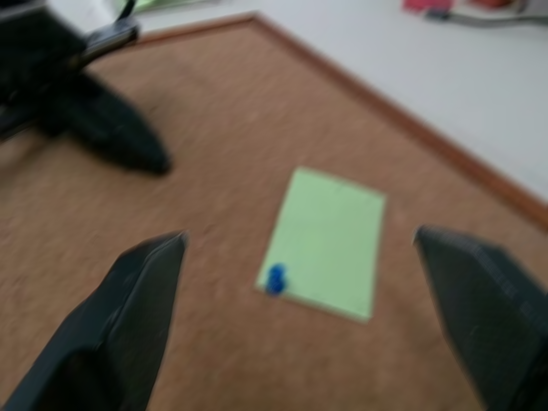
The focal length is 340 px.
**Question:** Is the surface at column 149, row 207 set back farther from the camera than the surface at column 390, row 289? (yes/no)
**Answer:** yes

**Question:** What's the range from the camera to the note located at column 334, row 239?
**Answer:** around 6.5 in

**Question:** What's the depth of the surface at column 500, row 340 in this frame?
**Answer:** around 2.5 in

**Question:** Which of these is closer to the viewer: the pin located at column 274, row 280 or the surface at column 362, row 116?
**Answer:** the pin located at column 274, row 280

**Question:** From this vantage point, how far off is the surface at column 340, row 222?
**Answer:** around 6.7 in

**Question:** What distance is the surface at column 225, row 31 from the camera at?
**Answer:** around 12.6 in

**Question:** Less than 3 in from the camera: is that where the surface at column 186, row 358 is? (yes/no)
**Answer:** no

